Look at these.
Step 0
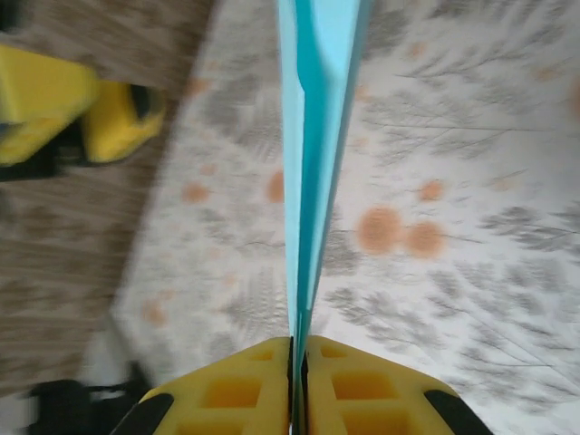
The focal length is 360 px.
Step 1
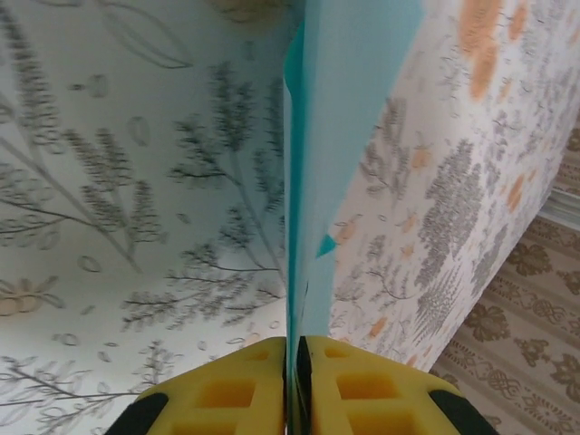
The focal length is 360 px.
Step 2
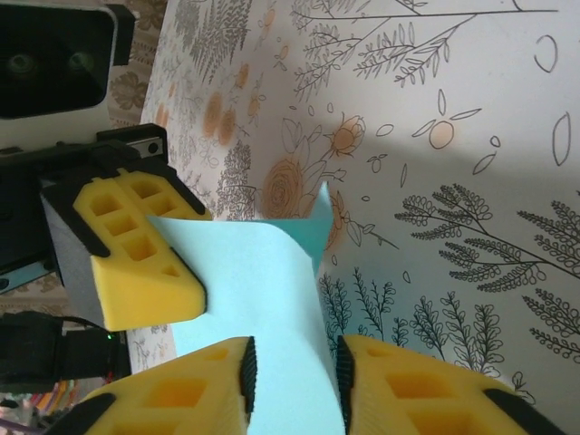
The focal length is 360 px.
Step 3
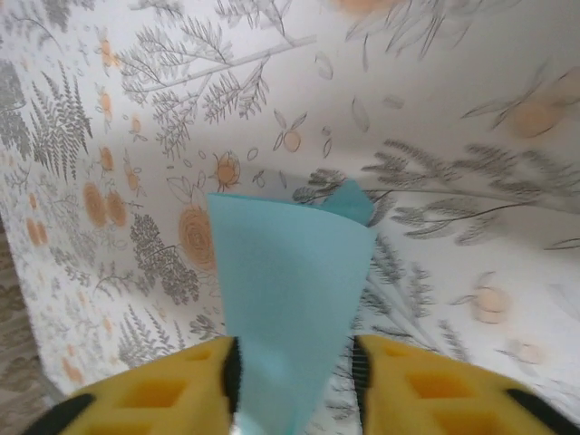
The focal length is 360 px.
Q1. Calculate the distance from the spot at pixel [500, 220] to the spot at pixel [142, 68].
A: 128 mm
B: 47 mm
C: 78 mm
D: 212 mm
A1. D

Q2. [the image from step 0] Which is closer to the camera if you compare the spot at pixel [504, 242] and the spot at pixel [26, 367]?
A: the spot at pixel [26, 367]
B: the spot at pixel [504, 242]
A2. B

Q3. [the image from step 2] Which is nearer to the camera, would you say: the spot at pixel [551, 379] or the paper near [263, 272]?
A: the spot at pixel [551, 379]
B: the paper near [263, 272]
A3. A

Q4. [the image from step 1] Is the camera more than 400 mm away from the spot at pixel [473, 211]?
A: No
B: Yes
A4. A

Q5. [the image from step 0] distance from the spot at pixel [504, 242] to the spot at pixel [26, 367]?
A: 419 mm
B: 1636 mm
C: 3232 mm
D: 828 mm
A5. D

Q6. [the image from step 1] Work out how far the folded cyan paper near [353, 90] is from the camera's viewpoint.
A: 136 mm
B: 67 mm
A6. A

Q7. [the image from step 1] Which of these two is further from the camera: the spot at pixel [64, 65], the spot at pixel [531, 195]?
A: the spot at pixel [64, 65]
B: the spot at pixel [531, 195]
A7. B

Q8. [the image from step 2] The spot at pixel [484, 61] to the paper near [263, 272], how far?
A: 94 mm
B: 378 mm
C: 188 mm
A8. A

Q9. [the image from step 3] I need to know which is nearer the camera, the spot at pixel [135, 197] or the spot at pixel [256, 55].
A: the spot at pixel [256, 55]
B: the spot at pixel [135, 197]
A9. A

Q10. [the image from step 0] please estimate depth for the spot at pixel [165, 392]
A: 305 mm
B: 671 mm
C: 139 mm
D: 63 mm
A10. D

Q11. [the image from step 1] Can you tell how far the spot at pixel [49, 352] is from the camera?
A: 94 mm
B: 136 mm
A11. A

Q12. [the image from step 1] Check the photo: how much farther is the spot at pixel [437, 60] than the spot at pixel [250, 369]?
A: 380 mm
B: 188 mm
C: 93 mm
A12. C

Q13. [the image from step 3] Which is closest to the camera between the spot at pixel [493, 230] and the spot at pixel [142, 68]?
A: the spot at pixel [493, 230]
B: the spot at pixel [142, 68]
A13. A

